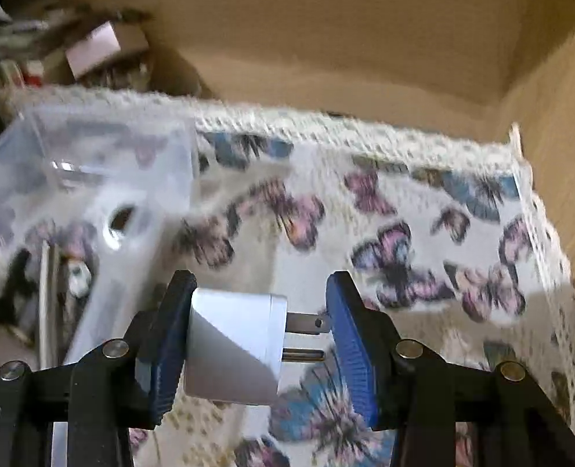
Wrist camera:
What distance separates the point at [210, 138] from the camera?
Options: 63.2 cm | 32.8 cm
32.8 cm

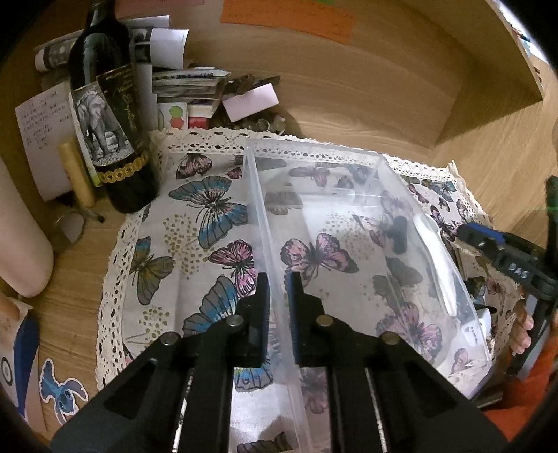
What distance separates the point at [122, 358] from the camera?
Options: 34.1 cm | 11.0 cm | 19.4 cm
11.0 cm

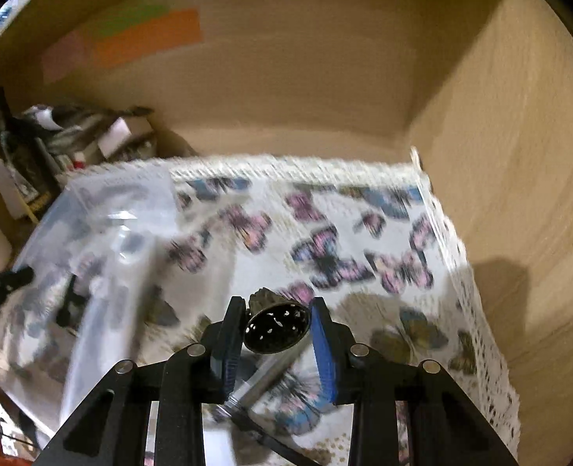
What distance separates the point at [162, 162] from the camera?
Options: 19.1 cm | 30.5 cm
30.5 cm

